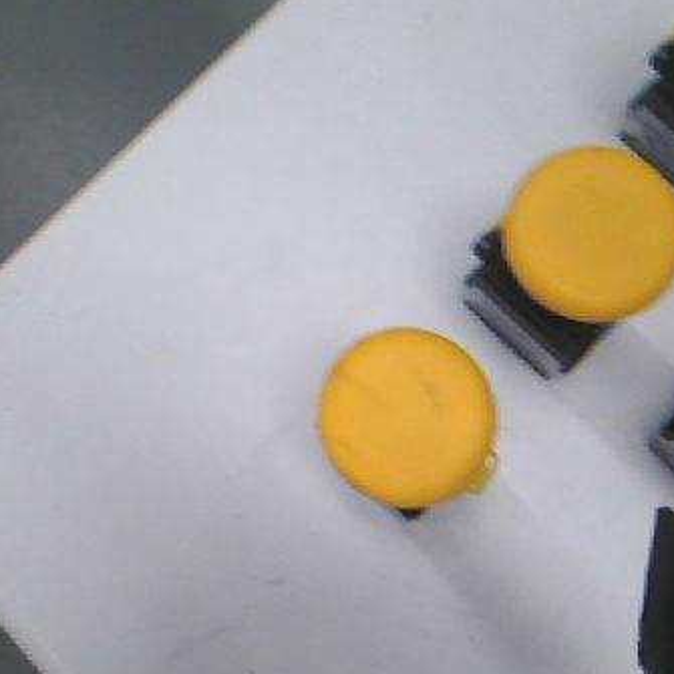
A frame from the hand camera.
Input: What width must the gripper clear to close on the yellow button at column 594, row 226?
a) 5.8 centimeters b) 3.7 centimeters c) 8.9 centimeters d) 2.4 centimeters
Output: b
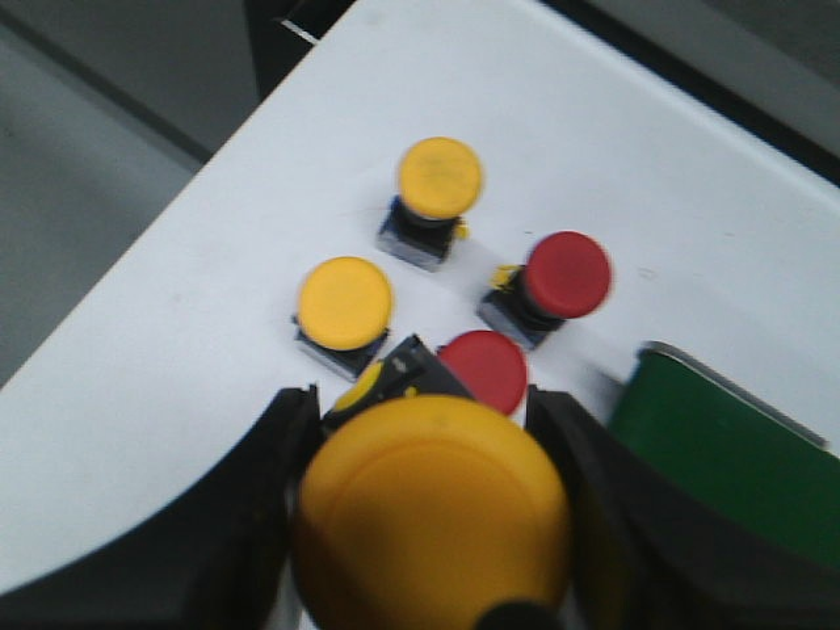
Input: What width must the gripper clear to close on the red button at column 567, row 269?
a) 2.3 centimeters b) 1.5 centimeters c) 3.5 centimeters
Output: c
